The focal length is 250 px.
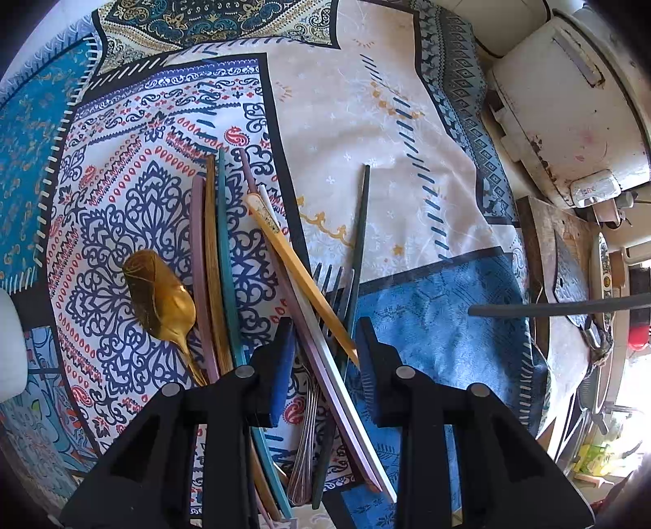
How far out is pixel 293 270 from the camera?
0.396 feet

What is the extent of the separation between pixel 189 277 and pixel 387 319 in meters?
0.11

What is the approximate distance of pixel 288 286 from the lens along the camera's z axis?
124 millimetres

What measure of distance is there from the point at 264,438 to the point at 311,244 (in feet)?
0.37

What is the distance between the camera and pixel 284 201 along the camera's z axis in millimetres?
133

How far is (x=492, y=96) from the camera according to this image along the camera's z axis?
0.20m

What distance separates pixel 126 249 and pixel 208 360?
0.247 ft

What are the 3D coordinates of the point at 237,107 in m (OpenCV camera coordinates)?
(-0.059, -0.102, 0.135)

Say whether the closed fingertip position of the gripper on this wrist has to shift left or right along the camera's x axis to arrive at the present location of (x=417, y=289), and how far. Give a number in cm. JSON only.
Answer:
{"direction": "right", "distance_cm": 5.9}

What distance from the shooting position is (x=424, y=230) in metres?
0.16

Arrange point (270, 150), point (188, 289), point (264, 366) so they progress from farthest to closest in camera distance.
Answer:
point (270, 150)
point (188, 289)
point (264, 366)

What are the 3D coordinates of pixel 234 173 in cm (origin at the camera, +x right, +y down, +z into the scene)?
(-5.1, -5.0, 12.9)

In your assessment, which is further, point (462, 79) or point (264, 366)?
point (462, 79)

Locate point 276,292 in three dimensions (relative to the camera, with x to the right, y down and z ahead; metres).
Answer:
(-0.025, 0.015, 0.126)

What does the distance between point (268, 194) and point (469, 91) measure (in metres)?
0.27

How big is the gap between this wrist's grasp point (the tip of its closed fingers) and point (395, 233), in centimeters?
7.2

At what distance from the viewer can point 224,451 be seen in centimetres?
4.5

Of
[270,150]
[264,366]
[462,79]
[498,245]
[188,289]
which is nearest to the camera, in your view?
[264,366]

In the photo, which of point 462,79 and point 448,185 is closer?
point 448,185

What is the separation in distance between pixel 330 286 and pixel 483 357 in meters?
0.15

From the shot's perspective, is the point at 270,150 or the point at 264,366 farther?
the point at 270,150

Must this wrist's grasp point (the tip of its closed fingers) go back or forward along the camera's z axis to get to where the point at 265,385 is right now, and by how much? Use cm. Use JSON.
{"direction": "back", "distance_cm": 5.8}

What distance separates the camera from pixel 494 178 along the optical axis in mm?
208

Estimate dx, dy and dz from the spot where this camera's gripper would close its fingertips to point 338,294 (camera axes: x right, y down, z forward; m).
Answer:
(0.007, -0.017, 0.006)

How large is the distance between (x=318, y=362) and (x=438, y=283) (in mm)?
95

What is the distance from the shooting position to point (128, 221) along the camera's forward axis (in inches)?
4.22

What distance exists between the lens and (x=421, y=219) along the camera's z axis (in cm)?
16.2
